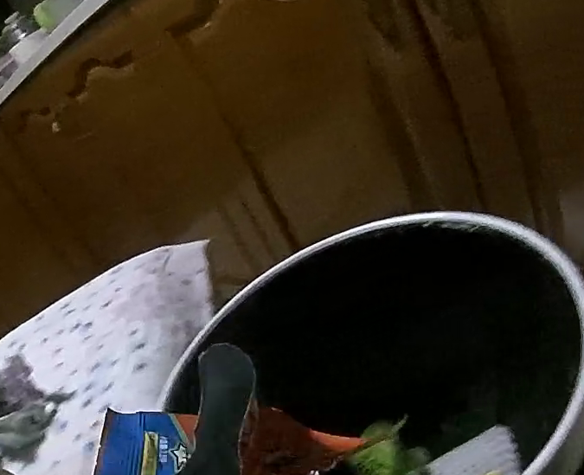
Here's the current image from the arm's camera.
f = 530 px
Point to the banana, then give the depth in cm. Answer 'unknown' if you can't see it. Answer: unknown
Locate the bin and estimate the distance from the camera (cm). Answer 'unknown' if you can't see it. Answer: (x=577, y=317), 18.5 cm
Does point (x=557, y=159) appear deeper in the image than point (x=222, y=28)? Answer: No
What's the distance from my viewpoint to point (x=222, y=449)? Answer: The camera is 10.9 cm from point (x=222, y=449).
